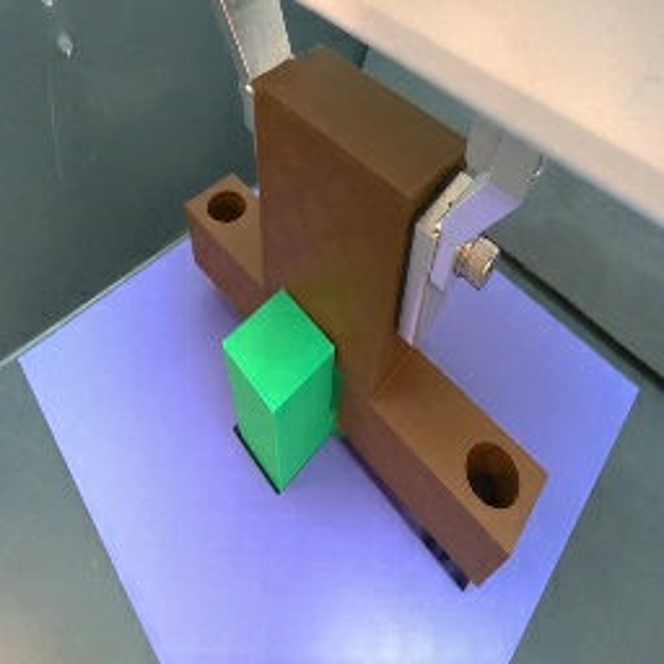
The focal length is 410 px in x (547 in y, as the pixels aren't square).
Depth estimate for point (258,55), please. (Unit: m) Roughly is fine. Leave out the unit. 0.13
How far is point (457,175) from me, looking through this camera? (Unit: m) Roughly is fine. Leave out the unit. 0.11
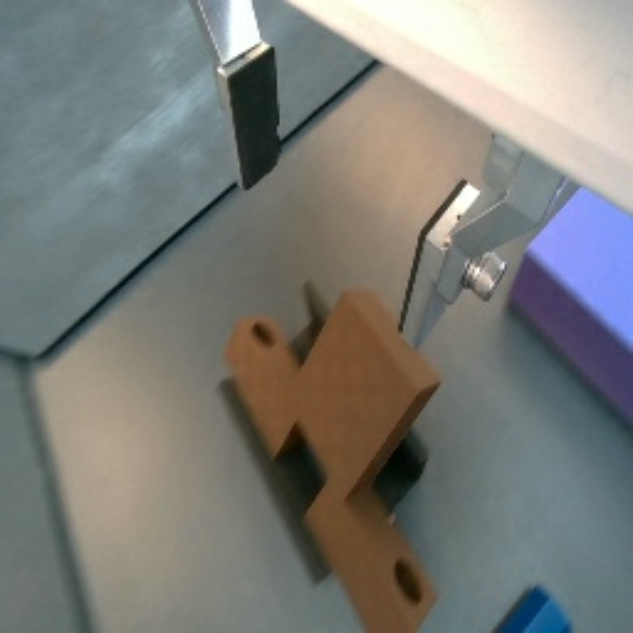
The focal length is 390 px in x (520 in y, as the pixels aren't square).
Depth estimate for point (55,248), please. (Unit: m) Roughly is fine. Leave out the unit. 0.34
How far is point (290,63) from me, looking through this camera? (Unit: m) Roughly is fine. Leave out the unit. 0.38
